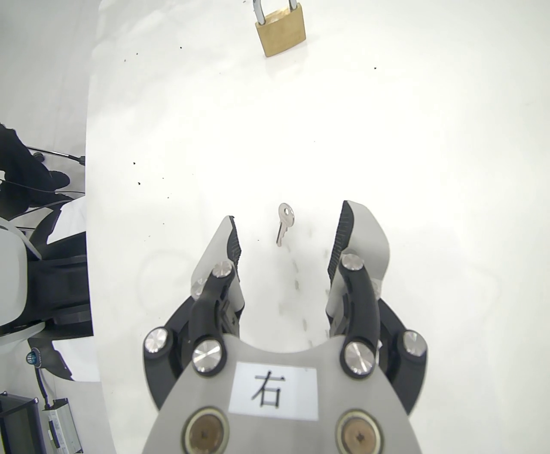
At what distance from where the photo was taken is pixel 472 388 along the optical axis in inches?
4.70

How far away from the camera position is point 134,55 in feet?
0.850

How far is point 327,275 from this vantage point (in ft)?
0.500

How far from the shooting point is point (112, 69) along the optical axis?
0.267 metres

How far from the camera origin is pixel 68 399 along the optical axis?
97.4 cm

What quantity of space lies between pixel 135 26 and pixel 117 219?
284mm

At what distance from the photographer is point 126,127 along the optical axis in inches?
9.36

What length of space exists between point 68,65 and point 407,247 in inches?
98.85

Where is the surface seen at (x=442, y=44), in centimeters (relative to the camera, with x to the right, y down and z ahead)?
(14.2, -14.6, 16.1)

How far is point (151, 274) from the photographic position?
19.5cm

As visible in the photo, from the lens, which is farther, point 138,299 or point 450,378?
point 138,299

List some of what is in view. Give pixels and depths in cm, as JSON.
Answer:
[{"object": "key", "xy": [285, 224], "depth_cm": 16.6}, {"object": "lock", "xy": [281, 32], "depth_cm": 18.3}]

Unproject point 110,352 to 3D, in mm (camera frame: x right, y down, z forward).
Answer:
(-169, 138, 196)

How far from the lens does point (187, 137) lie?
21.1cm

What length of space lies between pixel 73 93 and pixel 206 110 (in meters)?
1.991

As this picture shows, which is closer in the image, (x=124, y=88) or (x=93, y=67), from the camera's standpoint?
(x=124, y=88)

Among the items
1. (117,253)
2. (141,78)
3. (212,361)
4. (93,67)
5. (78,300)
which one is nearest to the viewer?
(212,361)

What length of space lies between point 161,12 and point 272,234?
1.145 feet
